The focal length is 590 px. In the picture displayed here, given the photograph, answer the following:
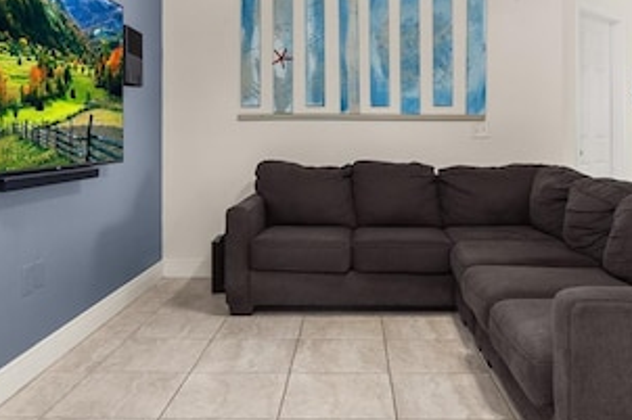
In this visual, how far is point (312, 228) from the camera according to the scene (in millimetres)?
4130

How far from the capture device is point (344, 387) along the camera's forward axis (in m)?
2.76

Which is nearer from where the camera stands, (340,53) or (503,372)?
(503,372)

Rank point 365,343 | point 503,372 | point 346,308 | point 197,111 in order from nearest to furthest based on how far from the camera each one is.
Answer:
1. point 503,372
2. point 365,343
3. point 346,308
4. point 197,111

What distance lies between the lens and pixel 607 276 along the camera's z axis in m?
2.65

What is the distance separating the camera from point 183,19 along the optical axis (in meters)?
4.65

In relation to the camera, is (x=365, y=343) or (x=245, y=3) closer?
(x=365, y=343)

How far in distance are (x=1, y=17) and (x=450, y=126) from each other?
3286 mm

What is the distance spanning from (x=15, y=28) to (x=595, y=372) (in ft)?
8.27

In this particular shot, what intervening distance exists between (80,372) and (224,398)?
2.62ft

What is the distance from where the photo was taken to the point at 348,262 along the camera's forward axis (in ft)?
12.5

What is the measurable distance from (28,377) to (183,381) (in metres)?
0.71

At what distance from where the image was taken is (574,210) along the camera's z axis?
3176 millimetres

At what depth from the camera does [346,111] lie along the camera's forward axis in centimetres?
466

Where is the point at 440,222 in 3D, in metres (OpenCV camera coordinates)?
(0.92, 0.07, 4.30)

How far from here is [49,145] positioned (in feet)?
9.16

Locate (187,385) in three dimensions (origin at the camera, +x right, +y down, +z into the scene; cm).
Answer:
(-58, 78, 282)

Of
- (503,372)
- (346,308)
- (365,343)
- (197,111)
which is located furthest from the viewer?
(197,111)

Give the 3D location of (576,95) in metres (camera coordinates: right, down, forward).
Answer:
(2.14, -0.95, 4.64)

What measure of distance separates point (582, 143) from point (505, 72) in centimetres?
96

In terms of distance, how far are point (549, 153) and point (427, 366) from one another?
243 centimetres

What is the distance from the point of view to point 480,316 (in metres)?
2.73
